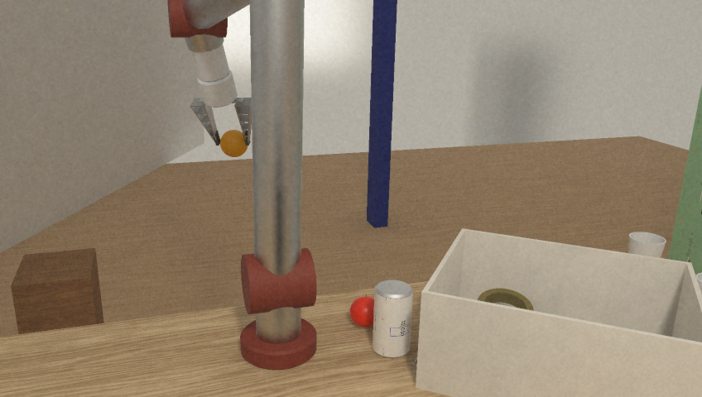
Q: How far does the camera sit from the spot at pixel (609, 339)? [mm]
A: approximately 856 mm
Q: Find out if the spot at pixel (263, 97) is farther than 600 mm from the camera
True or false?
A: true
Q: What's the z-distance of the can at (392, 318) from the camera? [mm]
A: approximately 1046 mm
Q: How far is the can at (392, 318) from the spot at pixel (263, 97)? [mm]
A: approximately 428 mm
